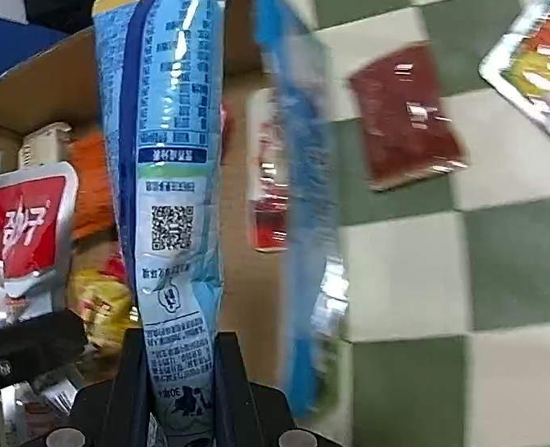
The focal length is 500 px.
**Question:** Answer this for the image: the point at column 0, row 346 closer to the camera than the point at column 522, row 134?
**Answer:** yes

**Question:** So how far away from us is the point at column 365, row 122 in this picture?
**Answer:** 31.8 cm

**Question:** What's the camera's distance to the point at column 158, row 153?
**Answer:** 9.7 cm

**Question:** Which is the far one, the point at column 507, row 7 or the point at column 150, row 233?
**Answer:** the point at column 507, row 7

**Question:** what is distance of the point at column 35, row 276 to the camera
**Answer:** 14.8 cm

